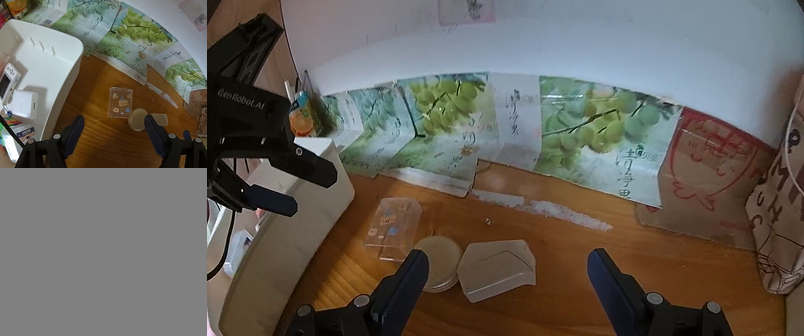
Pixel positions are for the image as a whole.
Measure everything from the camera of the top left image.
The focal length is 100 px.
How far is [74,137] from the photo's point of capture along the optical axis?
3.18 inches

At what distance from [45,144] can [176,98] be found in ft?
1.14

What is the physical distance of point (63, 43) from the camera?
0.497ft

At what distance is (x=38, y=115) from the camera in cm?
17.3

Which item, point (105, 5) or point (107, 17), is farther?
point (107, 17)

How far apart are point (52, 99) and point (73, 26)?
0.648 feet

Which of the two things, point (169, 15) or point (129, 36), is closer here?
point (169, 15)

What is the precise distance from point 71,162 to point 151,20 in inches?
14.19

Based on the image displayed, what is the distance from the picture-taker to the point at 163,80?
0.26 metres

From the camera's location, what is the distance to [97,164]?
173 millimetres

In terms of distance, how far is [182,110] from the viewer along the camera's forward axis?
254 mm

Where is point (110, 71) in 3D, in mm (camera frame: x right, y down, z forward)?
(16, -30, 227)

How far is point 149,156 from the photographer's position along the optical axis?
0.20 metres

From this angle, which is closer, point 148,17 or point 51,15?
point 148,17

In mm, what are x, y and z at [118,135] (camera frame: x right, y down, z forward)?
(31, 115, 198)

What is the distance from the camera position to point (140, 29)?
204 mm

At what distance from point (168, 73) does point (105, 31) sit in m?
0.23
